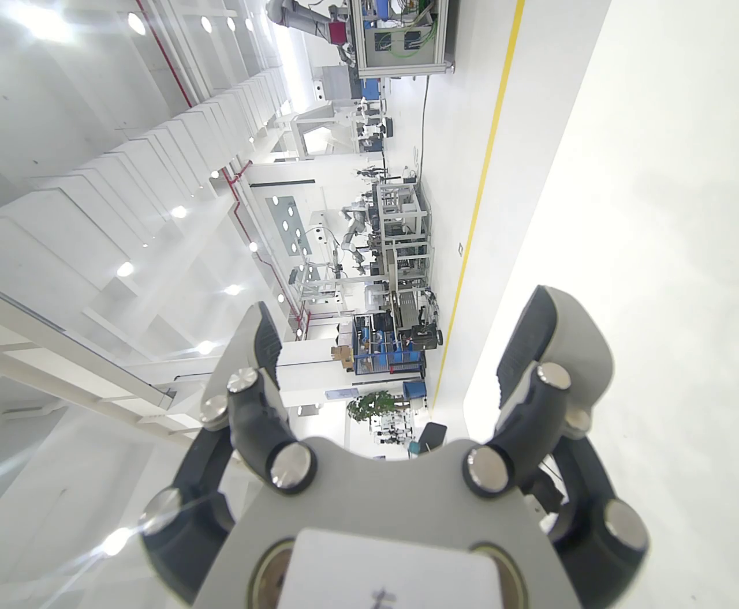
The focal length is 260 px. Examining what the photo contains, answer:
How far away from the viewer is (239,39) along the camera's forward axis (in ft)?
16.637

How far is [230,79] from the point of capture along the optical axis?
15.312 ft

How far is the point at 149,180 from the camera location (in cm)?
303.6

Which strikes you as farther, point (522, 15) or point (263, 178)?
point (263, 178)

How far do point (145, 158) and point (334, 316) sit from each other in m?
4.511

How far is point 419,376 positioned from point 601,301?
5.854 meters

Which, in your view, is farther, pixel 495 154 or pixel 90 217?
pixel 90 217

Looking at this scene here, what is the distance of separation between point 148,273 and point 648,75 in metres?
4.930

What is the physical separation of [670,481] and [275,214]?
723.3cm

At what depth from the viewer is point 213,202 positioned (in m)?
4.715

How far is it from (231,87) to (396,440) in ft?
26.843

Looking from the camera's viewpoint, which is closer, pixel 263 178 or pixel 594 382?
pixel 594 382

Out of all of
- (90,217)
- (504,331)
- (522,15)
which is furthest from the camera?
(90,217)

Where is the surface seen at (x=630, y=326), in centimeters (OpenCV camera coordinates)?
(22.2, 3.9, 24.0)

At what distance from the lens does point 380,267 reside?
15.534 feet

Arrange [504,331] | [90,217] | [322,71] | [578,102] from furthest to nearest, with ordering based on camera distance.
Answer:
1. [322,71]
2. [90,217]
3. [504,331]
4. [578,102]

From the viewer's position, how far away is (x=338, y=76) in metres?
5.365

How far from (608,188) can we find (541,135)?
56.50 inches

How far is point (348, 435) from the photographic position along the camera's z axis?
259.01 inches

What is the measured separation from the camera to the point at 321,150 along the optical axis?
20.235ft

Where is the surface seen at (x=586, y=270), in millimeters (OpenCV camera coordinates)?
(216, -16, 285)

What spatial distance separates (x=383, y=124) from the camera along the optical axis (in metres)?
6.089

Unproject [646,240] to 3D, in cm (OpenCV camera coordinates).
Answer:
(21.7, -3.8, 21.9)
